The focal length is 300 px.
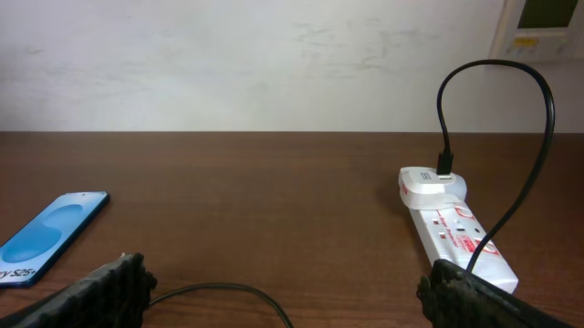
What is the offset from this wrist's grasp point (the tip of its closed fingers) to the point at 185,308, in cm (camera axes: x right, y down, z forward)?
(-9.6, 10.1, 17.9)

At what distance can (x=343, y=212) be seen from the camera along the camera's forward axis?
390 millimetres

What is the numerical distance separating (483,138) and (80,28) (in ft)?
2.65

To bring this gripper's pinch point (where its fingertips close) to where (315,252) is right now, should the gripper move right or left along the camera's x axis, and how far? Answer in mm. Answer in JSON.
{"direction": "right", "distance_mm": 29}

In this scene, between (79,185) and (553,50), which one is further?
(553,50)

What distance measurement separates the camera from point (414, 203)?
1.142 feet

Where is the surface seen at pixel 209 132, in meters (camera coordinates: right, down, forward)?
(-0.173, -0.066, 0.641)

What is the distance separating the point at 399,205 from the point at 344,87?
27.5 cm

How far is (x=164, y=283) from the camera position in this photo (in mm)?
300

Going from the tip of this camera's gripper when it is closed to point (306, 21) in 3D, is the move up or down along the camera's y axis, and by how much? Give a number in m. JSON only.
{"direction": "up", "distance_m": 0.288}

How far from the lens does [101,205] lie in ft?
1.34

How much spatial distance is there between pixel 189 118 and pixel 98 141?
7.72 inches

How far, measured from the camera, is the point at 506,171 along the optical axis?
468mm

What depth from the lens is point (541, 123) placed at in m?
0.58

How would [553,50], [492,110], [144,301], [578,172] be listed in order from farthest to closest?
[492,110], [553,50], [578,172], [144,301]

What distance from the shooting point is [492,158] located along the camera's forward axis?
50.8 centimetres

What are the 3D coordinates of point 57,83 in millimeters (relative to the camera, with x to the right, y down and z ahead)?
(-484, -167, 614)

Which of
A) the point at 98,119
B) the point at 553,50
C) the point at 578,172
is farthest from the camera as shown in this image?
the point at 98,119

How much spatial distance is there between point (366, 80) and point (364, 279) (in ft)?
1.29

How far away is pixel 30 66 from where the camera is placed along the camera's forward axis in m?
0.60

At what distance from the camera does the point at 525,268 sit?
30.2cm

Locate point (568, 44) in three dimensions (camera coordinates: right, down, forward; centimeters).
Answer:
(47.8, -20.4, 50.4)

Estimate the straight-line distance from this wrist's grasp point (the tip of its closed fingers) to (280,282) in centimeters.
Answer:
21.9

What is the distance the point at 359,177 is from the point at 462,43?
12.41 inches

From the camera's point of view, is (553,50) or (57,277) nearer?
(57,277)

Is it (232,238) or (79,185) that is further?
(79,185)

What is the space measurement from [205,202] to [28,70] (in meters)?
0.52
